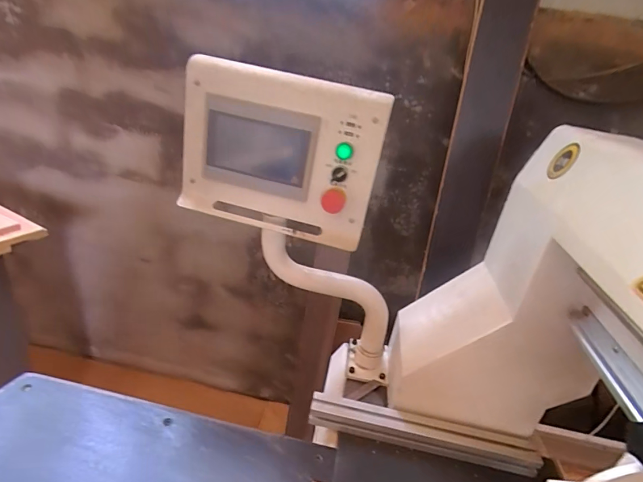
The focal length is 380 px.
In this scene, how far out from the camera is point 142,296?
1.559 m

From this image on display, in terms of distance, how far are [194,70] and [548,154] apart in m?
0.609

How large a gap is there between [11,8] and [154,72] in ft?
1.533

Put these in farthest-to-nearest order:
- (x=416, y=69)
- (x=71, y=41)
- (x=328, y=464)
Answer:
1. (x=71, y=41)
2. (x=416, y=69)
3. (x=328, y=464)

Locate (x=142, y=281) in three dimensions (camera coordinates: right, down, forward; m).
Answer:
(-0.714, 0.162, 1.521)

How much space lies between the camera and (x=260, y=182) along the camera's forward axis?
68.9cm

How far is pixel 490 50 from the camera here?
3.203 ft

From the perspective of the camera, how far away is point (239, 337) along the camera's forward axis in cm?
157.8

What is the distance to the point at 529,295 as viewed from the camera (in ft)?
1.904

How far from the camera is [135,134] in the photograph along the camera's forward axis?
1241mm

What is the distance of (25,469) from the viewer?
55.2 cm

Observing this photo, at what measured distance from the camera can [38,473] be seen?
1.813 feet

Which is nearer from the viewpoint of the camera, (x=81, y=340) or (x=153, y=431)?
(x=153, y=431)

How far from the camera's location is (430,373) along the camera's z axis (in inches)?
26.28

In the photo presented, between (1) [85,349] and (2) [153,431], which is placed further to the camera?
(1) [85,349]

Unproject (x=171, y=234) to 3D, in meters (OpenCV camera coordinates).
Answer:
(-0.536, -0.023, 1.359)

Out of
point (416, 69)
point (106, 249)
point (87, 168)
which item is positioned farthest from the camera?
point (106, 249)

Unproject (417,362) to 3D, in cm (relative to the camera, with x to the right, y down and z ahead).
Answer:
(17.3, 21.7, 68.2)

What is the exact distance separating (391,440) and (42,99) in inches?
57.40

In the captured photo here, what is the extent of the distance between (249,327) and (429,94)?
3.530ft

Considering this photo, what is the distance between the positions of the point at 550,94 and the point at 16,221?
145.7 cm

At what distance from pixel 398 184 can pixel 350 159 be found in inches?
23.30

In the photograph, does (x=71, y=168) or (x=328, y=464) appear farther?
(x=71, y=168)
